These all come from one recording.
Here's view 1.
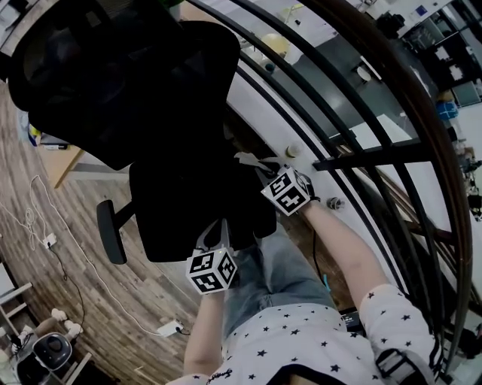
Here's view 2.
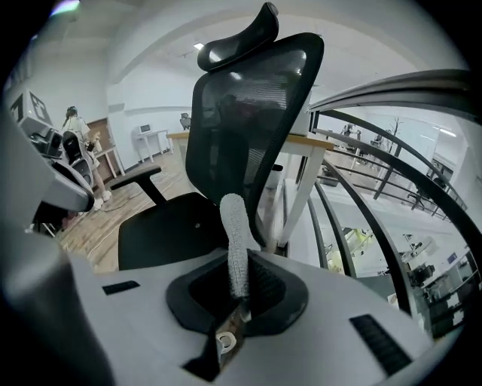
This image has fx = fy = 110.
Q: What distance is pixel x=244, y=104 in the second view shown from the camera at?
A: ~22.6 cm
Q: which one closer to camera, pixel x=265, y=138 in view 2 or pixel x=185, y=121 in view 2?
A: pixel x=265, y=138 in view 2
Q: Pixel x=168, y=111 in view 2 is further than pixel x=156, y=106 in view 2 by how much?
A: ~43.4 cm
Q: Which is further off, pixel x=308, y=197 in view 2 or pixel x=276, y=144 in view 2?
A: pixel x=308, y=197 in view 2
